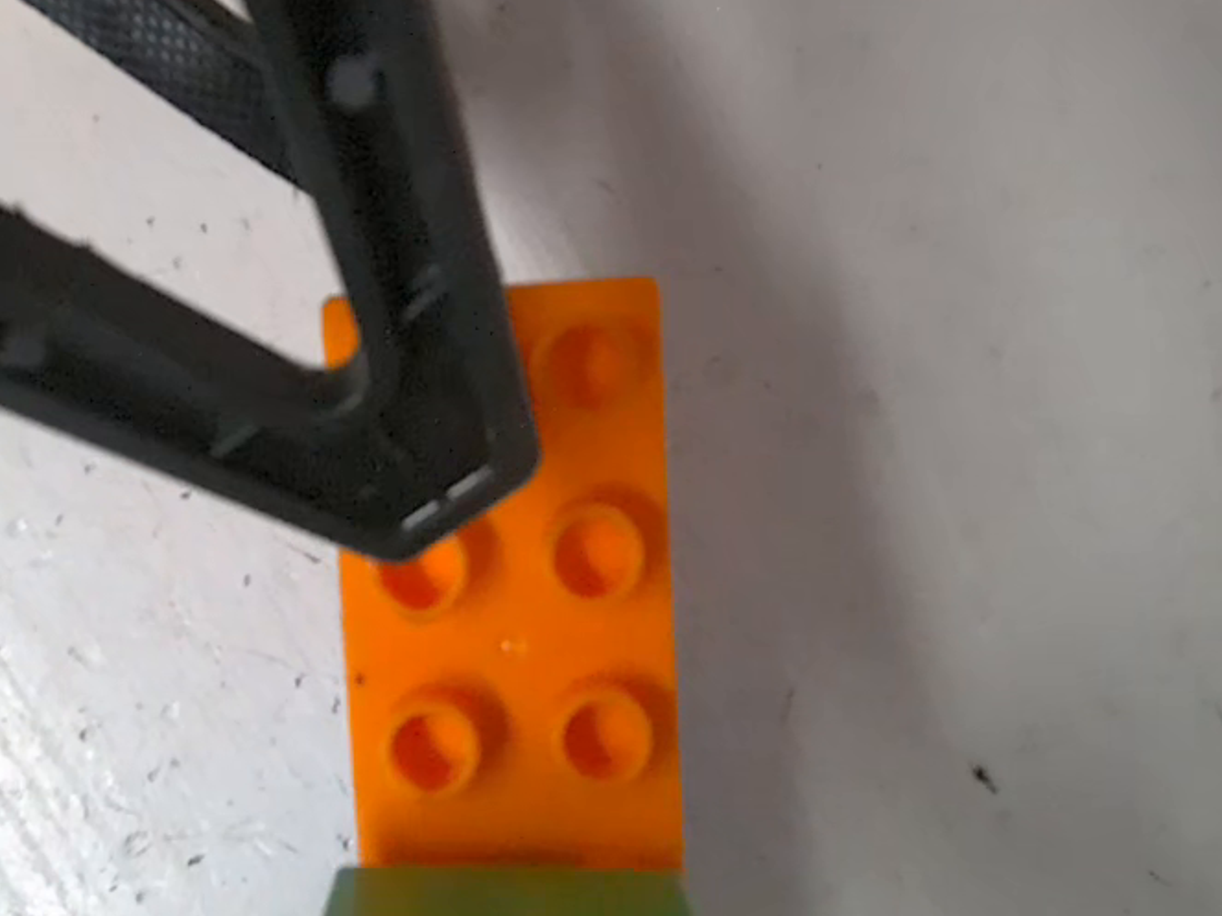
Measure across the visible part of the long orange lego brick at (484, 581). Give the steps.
Actual span ≈ 2.8 cm
Edges: (340, 588), (671, 574)
Span in pixels = sqrt((671 - 340)^2 + (588 - 574)^2) = 331 px
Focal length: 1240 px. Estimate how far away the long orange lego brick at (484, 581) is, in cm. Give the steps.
Depth = focal length * actual span / span in pixels = 1240 * 2.8 / 331 = 10.5 cm
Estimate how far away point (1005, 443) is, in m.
0.174
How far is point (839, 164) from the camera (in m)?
0.170
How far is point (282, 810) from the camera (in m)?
0.179
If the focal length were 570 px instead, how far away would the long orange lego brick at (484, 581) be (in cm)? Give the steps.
Depth = focal length * actual span / span in pixels = 570 * 2.8 / 331 = 4.8 cm
